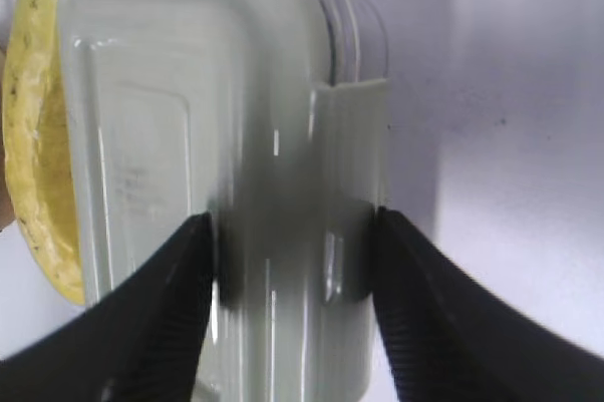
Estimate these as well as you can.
[request] Which sideways error, left or right from the camera's view, does the gripper have when the banana at (33, 151) is the reference?
[reply] Right.
[request] Which direction, right or left, do you sweep the banana at (33, 151) to get it closer to the gripper, as the camera sees it?
[reply] Right.
[request] Panning which way, left or right, would carry the box at (175, 121) out of view before it ever reaches the centre?
[reply] Right.
